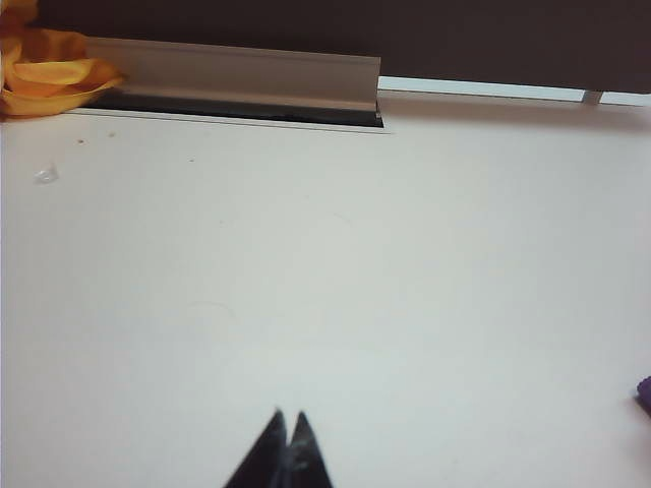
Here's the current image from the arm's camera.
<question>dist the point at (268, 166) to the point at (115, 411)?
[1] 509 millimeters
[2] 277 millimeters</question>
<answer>2</answer>
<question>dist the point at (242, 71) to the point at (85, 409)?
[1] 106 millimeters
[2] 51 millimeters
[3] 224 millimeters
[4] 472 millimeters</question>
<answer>4</answer>
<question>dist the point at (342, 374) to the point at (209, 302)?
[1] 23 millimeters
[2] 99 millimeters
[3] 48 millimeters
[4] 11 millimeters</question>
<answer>2</answer>
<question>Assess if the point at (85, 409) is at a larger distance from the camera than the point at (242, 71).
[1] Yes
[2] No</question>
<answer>2</answer>
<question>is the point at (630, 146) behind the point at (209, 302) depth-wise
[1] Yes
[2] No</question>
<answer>1</answer>
